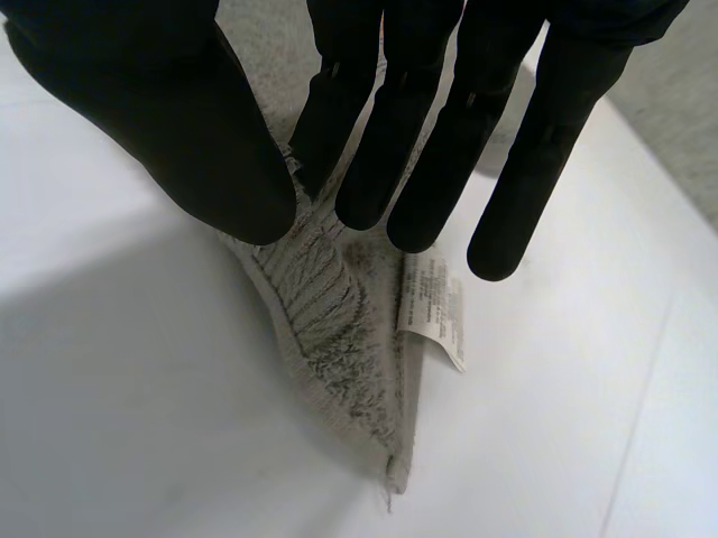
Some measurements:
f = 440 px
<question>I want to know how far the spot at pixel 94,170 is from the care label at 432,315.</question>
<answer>~0.135 m</answer>
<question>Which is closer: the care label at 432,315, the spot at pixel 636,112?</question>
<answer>The care label at 432,315</answer>
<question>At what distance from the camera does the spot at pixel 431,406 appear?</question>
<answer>~0.174 m</answer>
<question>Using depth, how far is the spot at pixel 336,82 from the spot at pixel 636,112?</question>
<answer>~0.508 m</answer>
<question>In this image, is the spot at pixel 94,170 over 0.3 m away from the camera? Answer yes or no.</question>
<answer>No</answer>
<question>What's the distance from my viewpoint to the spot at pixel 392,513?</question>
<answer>~0.146 m</answer>
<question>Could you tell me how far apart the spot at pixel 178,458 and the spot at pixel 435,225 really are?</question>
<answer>~0.096 m</answer>
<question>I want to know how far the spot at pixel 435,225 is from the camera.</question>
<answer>~0.129 m</answer>
